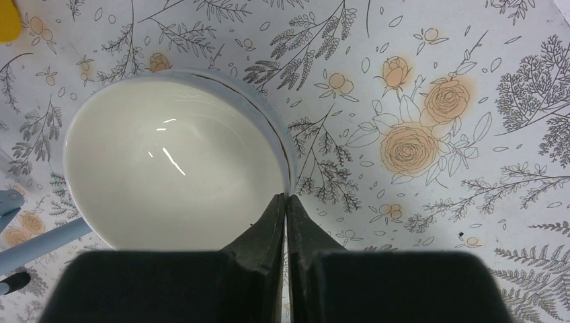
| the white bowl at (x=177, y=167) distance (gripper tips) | 0.079 m |
